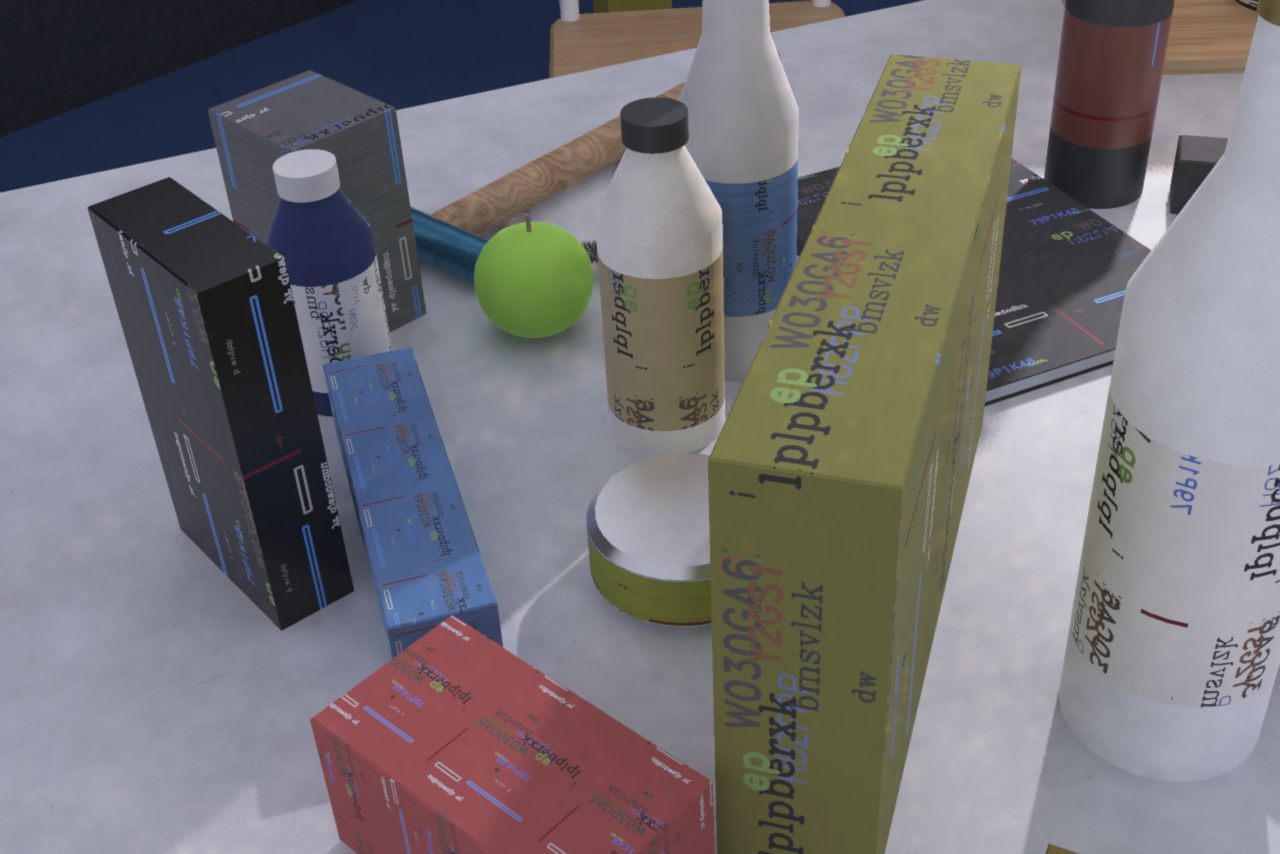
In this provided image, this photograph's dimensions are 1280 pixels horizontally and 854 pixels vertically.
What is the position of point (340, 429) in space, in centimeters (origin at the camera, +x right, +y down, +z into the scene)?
(-13.9, 0.1, 71.3)

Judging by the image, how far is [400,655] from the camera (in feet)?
1.818

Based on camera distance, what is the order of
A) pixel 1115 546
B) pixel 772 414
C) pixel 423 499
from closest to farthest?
pixel 772 414
pixel 1115 546
pixel 423 499

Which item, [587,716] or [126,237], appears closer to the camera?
[587,716]

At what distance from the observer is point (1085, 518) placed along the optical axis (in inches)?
27.53

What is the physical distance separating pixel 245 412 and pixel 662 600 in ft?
0.609

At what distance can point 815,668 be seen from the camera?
475 millimetres

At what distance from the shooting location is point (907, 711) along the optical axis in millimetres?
560

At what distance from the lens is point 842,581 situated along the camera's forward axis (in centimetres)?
45.0

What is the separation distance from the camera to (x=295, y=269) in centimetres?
73.9

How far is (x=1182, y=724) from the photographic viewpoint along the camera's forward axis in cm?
55.7

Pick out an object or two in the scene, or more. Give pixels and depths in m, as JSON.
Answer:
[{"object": "box", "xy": [407, 501], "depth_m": 0.667}]

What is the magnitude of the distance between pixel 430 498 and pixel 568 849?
224mm

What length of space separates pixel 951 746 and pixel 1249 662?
116mm

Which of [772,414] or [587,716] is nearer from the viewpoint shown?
[772,414]

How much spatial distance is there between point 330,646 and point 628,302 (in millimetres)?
203

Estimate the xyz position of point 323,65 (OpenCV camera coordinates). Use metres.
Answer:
(-0.697, -0.796, 3.378)

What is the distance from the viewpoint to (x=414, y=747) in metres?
0.518
